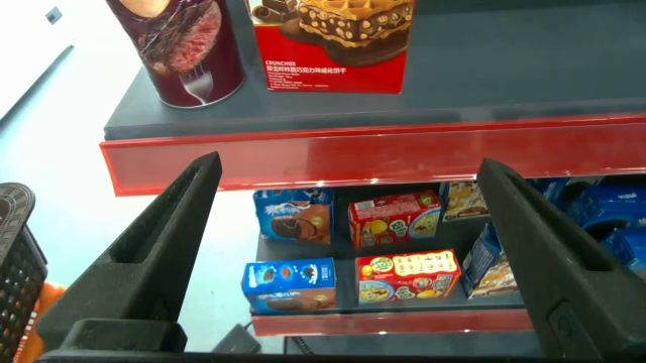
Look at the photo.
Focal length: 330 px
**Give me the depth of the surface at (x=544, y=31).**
roughly 26.8 cm

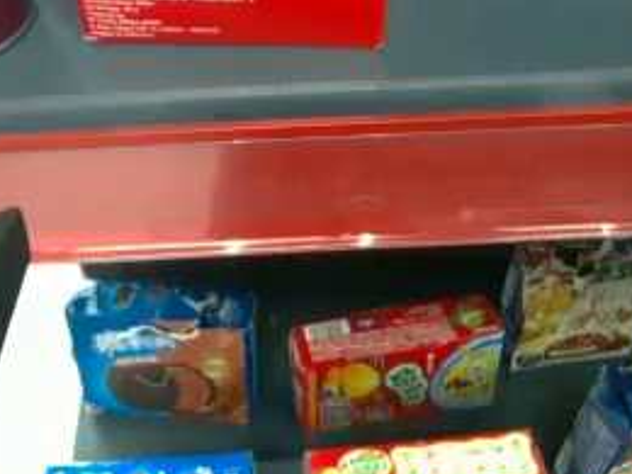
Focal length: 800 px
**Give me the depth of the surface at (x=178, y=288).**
roughly 60.9 cm

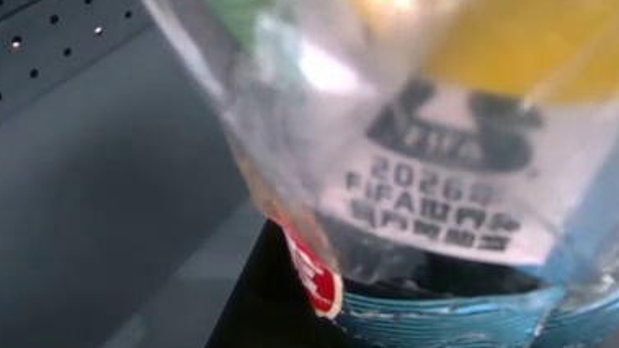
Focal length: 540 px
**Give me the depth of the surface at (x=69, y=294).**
roughly 25.8 cm

